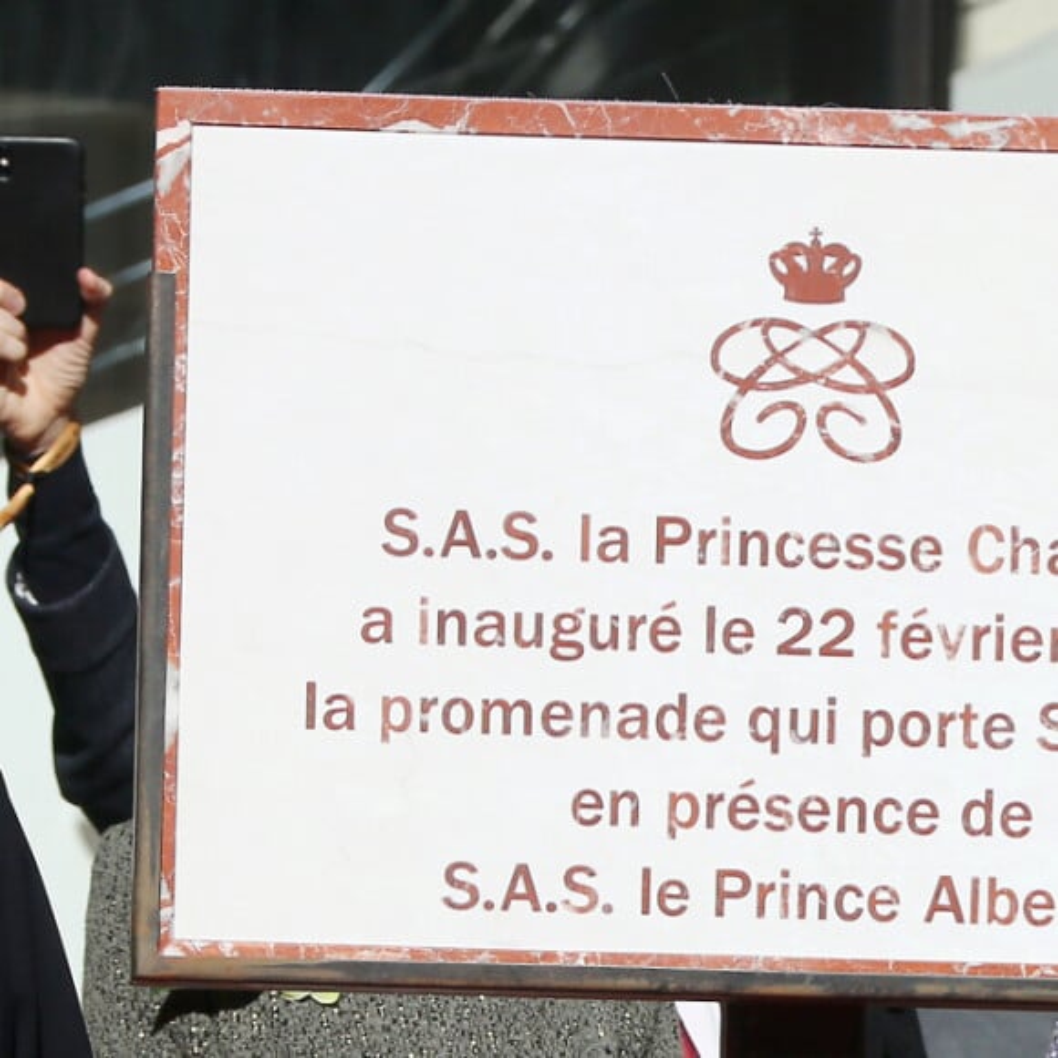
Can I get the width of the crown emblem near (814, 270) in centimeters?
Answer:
About 5cm.
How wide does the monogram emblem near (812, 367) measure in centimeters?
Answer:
About 12cm.
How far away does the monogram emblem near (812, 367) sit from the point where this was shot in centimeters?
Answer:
About 180cm.
